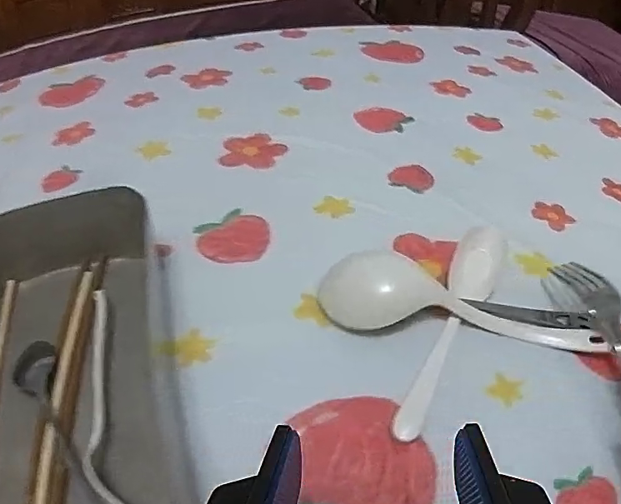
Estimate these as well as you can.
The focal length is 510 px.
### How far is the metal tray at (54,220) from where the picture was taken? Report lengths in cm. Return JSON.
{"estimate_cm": 28.5}

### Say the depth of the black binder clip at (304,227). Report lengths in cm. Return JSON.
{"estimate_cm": null}

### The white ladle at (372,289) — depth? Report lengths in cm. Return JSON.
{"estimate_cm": 27.5}

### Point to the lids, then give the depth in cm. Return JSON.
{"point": null, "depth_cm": null}

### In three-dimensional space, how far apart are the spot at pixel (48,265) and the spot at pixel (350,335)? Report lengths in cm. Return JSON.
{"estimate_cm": 19.7}

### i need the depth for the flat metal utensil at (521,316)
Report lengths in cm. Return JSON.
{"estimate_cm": 27.7}

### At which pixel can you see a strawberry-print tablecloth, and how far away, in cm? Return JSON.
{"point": [297, 147], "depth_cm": 41.6}

